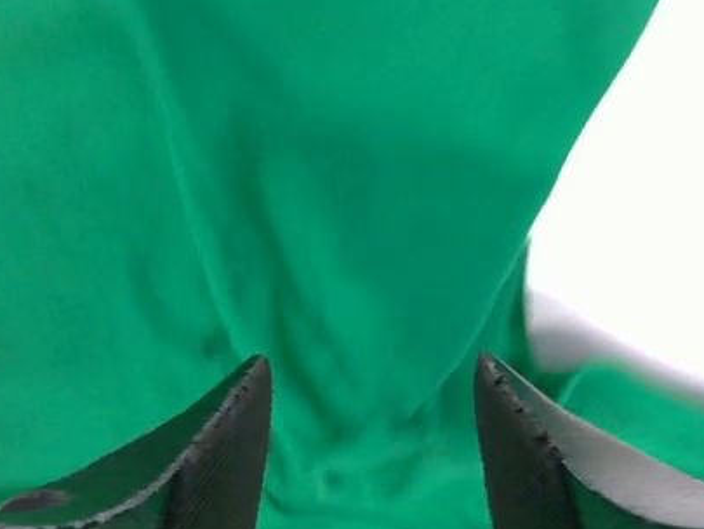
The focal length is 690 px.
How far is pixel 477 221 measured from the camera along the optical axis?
24.2cm

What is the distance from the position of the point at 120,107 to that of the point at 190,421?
169 millimetres

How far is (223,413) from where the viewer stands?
0.108 metres

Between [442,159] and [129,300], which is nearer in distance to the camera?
[442,159]

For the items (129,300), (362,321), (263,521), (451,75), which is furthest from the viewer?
(263,521)

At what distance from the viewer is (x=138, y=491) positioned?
0.257 ft

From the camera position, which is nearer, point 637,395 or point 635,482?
point 635,482

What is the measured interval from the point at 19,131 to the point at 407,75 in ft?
0.466

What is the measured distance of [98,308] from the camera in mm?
279

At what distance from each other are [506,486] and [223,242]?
0.496 feet

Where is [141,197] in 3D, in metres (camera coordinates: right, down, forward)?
(-0.078, -0.025, 0.257)

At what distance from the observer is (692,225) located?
238 millimetres

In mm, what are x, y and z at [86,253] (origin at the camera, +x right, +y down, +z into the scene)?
(-103, -4, 270)

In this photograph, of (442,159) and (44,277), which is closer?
(442,159)

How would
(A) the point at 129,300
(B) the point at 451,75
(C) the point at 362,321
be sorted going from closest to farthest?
1. (B) the point at 451,75
2. (C) the point at 362,321
3. (A) the point at 129,300

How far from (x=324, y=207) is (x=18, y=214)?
12.1 centimetres

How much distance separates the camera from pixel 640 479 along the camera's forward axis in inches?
3.16

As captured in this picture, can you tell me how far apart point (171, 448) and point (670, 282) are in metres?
0.210

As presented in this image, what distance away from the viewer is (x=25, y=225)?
26.8cm

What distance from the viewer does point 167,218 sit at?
259 mm

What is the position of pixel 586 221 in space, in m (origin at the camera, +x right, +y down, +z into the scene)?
(0.084, -0.015, 0.242)

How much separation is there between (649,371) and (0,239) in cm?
25.9

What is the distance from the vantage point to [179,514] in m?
0.082
